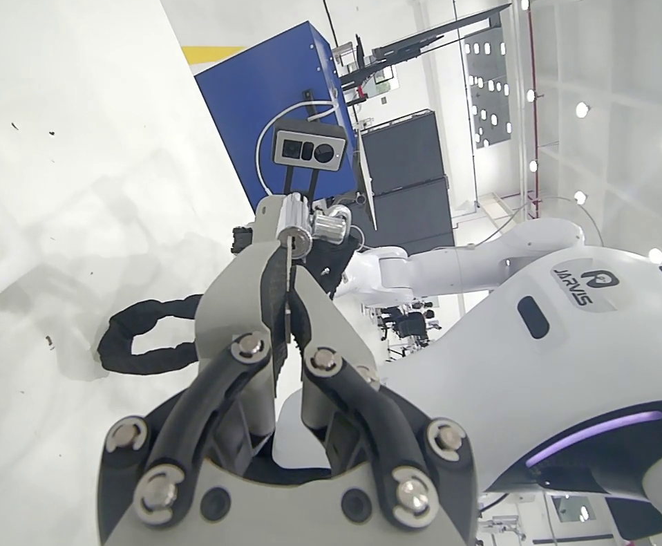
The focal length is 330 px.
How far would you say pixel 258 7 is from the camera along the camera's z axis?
3143 mm

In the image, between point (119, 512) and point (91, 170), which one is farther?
point (91, 170)

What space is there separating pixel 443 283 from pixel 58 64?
2.087 feet

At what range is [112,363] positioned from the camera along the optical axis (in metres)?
0.269

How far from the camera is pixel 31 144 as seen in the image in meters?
0.254

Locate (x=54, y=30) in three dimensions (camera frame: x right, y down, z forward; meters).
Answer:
(-0.291, -0.259, 0.297)

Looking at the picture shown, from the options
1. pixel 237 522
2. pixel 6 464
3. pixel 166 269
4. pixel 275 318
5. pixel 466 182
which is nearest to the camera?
pixel 237 522

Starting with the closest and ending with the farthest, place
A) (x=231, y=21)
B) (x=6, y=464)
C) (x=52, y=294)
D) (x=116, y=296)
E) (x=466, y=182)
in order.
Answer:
(x=6, y=464) → (x=52, y=294) → (x=116, y=296) → (x=231, y=21) → (x=466, y=182)

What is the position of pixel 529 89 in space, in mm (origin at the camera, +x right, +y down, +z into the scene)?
(3488, -3217, 6006)

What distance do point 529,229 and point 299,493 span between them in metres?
0.633

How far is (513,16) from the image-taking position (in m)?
5.565

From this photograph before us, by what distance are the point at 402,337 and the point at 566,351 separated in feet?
19.097

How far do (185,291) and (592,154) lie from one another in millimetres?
6469

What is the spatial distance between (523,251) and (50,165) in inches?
25.88

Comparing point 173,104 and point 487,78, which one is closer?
point 173,104

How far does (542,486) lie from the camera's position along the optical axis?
15.73 inches

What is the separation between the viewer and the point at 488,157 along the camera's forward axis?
6.558m

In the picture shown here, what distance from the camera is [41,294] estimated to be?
23.9 cm

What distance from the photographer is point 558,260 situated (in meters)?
0.445

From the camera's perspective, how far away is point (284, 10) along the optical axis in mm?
3940

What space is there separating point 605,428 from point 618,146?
19.223ft

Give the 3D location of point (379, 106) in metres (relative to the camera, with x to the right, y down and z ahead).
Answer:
(0.887, -3.025, 6.089)
